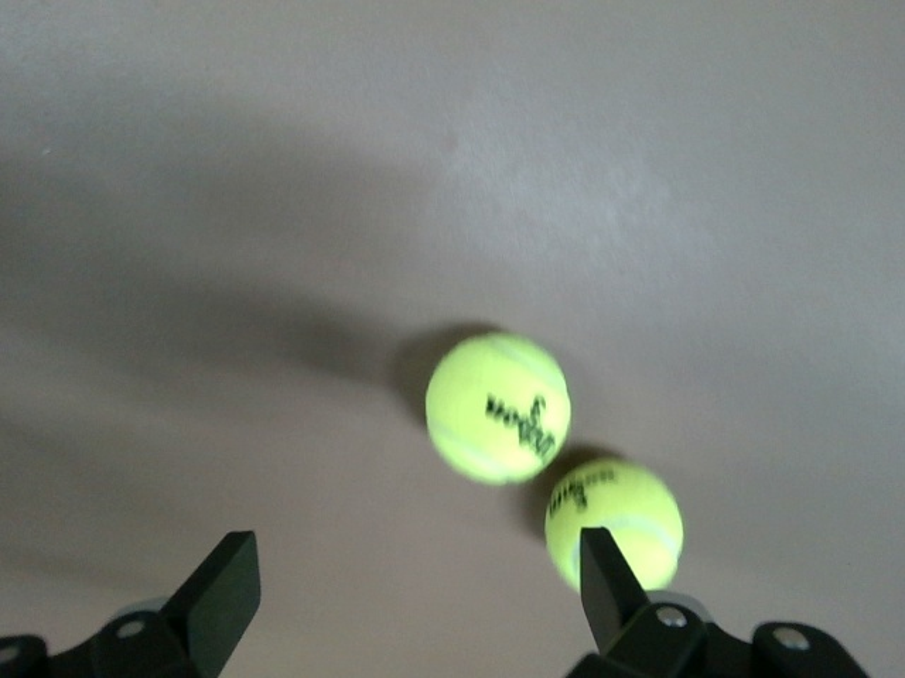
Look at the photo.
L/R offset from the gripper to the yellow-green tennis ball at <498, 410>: right: 2.9 cm
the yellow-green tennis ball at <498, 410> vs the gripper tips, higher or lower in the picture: higher
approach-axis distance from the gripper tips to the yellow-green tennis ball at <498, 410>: 6.6 cm
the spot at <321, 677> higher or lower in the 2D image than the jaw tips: lower
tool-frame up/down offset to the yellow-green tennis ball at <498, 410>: up: 2.4 cm
